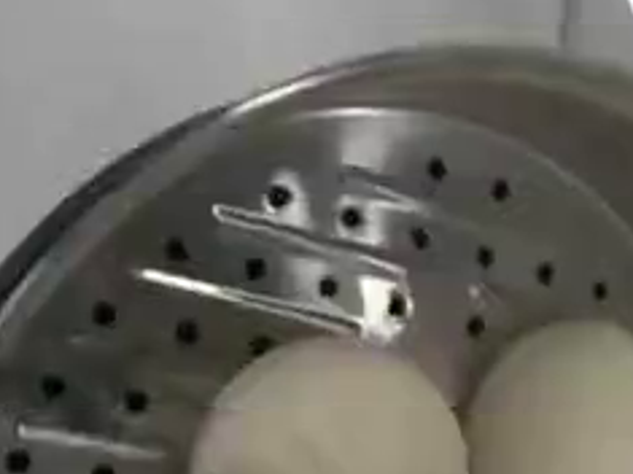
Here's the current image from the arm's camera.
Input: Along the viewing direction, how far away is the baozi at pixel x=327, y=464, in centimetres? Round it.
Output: 19
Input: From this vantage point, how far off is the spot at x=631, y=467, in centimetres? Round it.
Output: 26
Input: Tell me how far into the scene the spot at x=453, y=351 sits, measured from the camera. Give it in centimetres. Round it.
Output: 29
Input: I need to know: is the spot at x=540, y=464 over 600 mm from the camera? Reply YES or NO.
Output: NO.
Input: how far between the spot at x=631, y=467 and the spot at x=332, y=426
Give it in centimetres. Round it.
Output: 12
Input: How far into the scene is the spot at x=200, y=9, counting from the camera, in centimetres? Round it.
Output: 42
